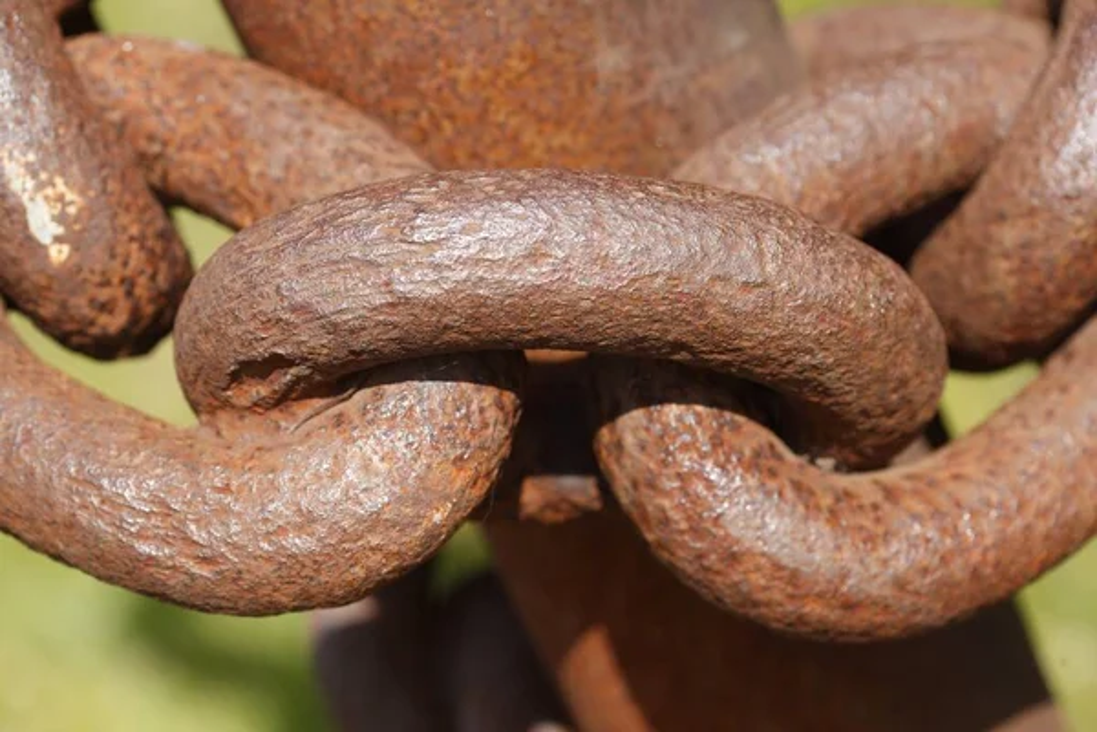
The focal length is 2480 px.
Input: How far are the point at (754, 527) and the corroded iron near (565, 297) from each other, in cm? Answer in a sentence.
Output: distance from the point at (754, 527) to the corroded iron near (565, 297) is roughly 7.8 centimetres
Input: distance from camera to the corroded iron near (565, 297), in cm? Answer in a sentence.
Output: Measured from the camera, the corroded iron near (565, 297) is 51.2 centimetres away.
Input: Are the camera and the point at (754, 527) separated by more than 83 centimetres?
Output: No
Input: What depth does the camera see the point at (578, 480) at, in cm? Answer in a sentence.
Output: The camera is separated from the point at (578, 480) by 59.1 centimetres.
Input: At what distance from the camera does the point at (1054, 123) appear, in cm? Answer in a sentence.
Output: The point at (1054, 123) has a depth from the camera of 58.9 centimetres.
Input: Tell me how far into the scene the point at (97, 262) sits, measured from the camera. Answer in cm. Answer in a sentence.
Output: The depth of the point at (97, 262) is 57.4 centimetres.
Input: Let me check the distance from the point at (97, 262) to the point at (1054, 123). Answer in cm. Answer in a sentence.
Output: Measured in 3D, the distance from the point at (97, 262) to the point at (1054, 123) is 22.7 centimetres.
